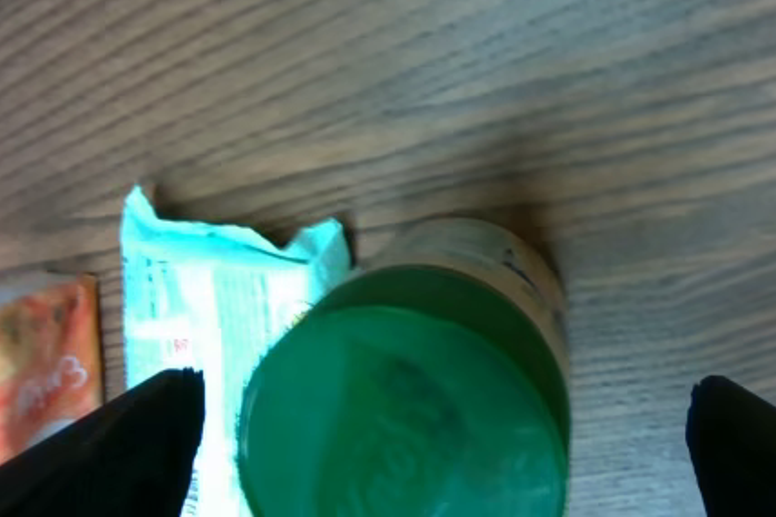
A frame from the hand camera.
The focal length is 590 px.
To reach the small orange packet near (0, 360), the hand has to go left.
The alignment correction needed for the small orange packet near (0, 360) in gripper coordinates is 5.4 in to the left and 2.0 in down.
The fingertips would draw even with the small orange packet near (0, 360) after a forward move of 2.6 in.
